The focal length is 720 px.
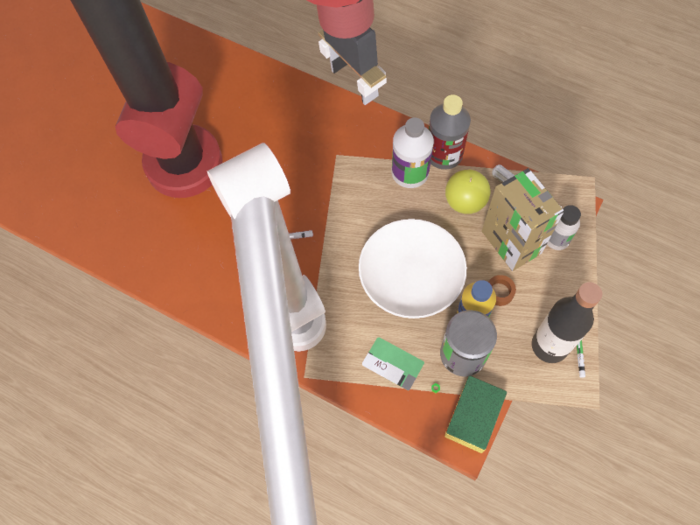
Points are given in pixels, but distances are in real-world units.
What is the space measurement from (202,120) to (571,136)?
1.266m

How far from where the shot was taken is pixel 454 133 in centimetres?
119.1

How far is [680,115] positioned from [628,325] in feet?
2.348

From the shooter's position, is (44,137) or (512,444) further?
(512,444)

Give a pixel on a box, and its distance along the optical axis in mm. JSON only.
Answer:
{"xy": [521, 219], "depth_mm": 1076}

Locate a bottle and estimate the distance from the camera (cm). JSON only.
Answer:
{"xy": [449, 132], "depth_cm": 119.0}

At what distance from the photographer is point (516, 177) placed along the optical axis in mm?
1100

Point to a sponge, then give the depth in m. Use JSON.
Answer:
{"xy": [476, 414], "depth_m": 1.078}

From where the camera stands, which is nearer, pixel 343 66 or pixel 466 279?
pixel 343 66

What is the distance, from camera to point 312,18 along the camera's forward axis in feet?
7.848

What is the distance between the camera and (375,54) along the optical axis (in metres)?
0.887

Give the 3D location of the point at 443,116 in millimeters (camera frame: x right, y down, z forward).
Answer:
(152, -238, 1182)

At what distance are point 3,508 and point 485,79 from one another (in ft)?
5.952

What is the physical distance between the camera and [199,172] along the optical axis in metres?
1.261

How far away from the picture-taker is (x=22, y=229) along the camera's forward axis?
126.5cm

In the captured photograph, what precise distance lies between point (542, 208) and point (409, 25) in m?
1.470

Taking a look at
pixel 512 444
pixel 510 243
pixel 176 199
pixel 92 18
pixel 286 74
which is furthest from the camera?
pixel 512 444

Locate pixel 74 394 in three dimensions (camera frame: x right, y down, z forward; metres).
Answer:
(-0.725, 0.347, 1.905)

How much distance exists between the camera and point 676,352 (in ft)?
6.259

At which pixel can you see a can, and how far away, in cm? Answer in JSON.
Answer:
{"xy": [467, 343], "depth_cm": 104.6}

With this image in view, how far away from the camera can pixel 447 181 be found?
50.41 inches
